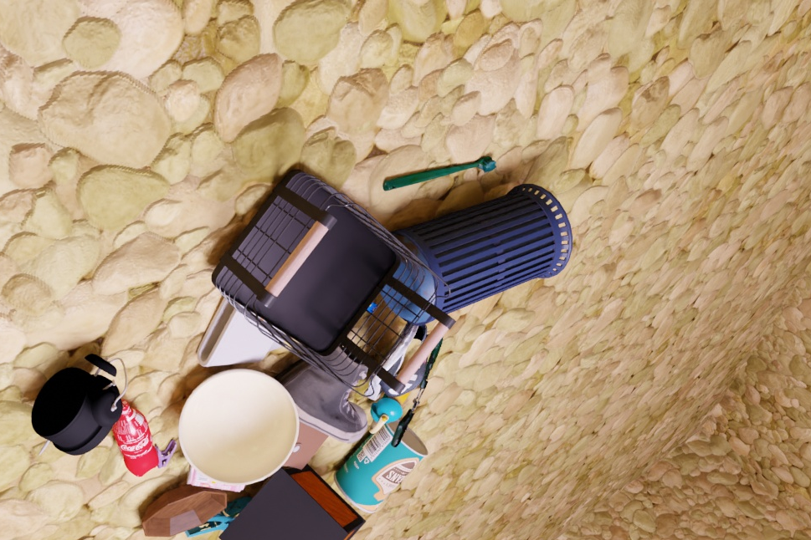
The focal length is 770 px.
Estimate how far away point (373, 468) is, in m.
1.32
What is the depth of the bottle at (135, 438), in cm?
93.9
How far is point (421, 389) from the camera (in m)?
1.28
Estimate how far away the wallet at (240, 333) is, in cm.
94.5
